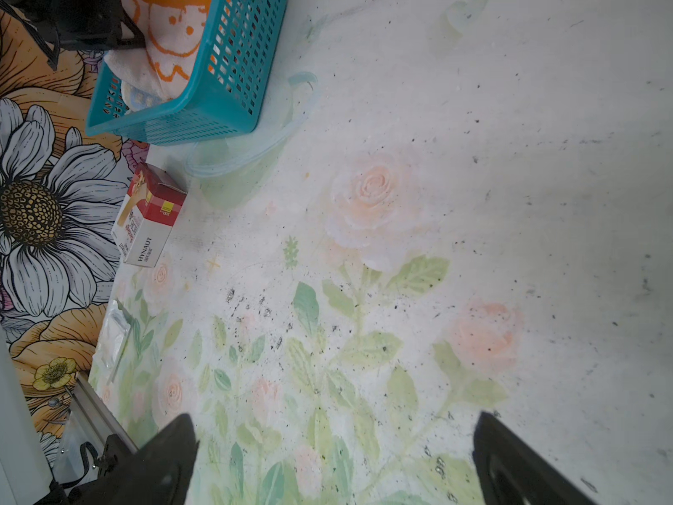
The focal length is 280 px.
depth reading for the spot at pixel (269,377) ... 29.3 centimetres
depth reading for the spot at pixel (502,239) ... 20.4 centimetres
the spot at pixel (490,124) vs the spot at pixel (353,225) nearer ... The spot at pixel (490,124)
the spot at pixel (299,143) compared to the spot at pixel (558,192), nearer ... The spot at pixel (558,192)
